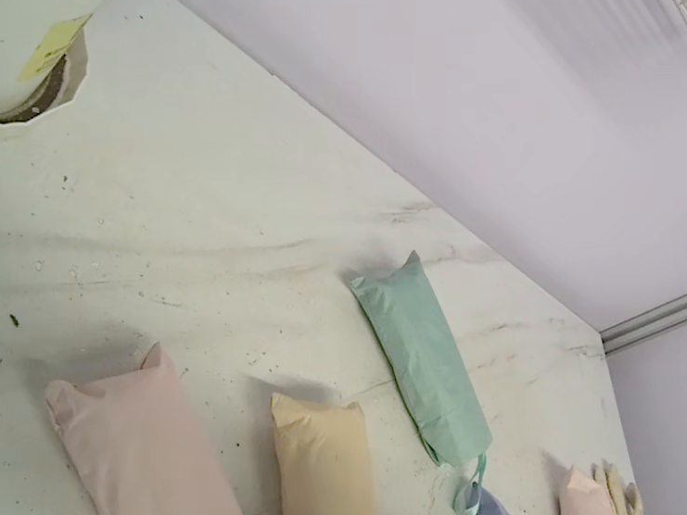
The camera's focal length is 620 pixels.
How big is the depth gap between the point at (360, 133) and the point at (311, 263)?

about 0.167 m

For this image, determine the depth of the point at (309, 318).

about 0.498 m

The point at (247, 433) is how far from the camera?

about 0.406 m

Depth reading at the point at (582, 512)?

about 0.619 m

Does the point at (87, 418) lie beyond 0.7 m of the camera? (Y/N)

N

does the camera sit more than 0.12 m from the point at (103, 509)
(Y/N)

Y

